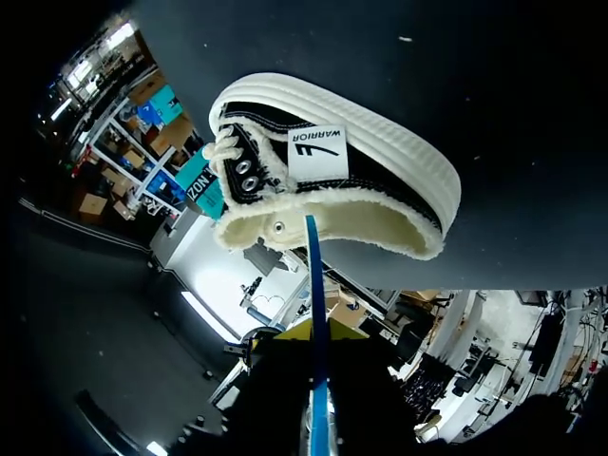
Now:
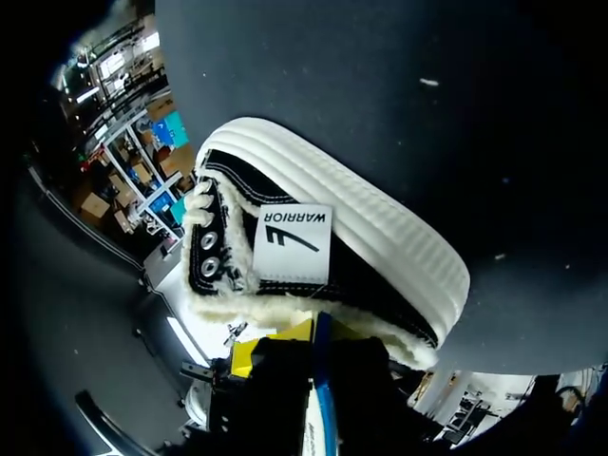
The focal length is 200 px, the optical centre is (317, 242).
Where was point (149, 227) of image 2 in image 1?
[150, 209]
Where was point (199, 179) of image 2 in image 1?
[218, 128]
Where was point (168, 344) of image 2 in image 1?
[187, 318]
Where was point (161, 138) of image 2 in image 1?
[148, 120]
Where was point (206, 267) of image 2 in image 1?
[246, 184]
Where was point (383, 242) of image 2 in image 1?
[386, 146]
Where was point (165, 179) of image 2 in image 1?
[158, 158]
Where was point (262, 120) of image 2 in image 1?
[272, 73]
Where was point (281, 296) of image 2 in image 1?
[316, 190]
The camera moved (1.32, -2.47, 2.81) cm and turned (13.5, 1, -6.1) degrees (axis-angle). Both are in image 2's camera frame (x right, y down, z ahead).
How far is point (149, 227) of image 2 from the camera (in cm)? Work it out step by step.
Same point in image 1: (150, 209)
Lens distortion: too large to triangulate
Depth by eye ≈ 240.8 cm
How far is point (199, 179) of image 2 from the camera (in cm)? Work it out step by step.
Same point in image 1: (218, 128)
Lens distortion: too large to triangulate
Depth by eye ≈ 13.6 cm
